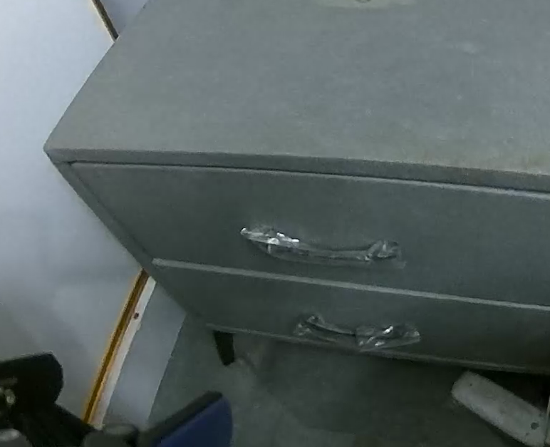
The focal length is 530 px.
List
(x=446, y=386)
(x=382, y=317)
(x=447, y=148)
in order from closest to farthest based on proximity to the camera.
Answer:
(x=447, y=148) < (x=382, y=317) < (x=446, y=386)

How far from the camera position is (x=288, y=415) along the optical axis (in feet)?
2.689

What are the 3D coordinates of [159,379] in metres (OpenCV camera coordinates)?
(-0.202, 0.254, 0.856)

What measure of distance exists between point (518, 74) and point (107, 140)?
321mm

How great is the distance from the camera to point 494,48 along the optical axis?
14.48 inches

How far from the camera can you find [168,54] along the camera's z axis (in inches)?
18.31

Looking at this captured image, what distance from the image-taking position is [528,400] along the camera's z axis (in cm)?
64.5

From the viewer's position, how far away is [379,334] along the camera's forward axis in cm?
56.5

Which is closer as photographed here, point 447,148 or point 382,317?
point 447,148

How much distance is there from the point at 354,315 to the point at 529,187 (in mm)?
290

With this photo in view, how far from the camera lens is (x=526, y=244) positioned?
35.7cm

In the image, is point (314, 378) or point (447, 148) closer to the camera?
point (447, 148)

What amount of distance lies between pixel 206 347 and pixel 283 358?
137 millimetres

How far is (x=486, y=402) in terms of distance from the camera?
66.5 cm

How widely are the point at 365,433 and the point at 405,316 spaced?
33.8 cm

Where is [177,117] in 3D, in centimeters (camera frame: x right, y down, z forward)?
(-7.9, -8.3, 41.0)

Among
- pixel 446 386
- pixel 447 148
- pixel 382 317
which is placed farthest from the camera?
pixel 446 386

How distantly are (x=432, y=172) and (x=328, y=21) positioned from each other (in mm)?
188

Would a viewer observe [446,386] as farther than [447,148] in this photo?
Yes

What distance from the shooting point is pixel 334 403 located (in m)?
0.807

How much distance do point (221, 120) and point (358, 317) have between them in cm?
27.6

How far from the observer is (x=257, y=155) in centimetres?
36.8

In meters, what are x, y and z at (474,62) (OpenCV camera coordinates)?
(0.142, -0.124, 0.364)
